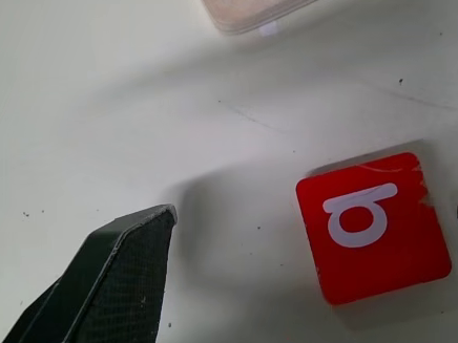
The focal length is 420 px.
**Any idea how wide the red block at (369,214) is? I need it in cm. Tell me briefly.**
About 3.2 cm, judging by the image.

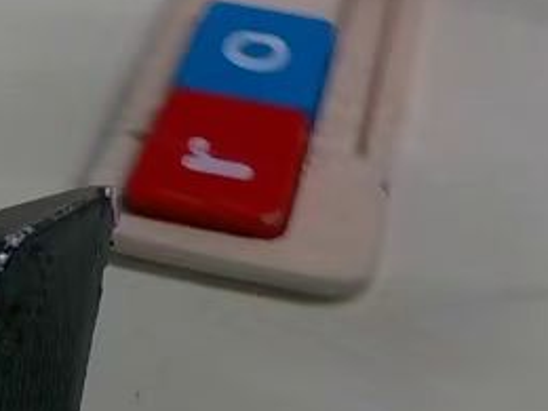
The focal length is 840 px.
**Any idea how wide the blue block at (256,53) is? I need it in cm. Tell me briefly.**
About 3.2 cm, judging by the image.

